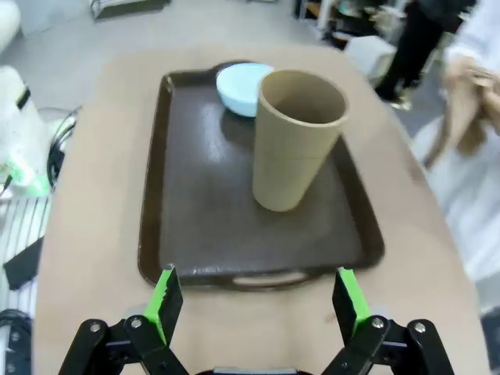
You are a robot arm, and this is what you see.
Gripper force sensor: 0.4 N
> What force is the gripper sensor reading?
The gripper force sensor reads 0.4 N.
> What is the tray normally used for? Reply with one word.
Carrying
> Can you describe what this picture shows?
A two-fingered gripper is in front of a table holding a dark brown tray with a tall tan cup and a light blue bowl on it.
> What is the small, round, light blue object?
A bowl
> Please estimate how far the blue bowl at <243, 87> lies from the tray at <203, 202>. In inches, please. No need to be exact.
Going straight from the blue bowl at <243, 87> to the tray at <203, 202> covers 8in.
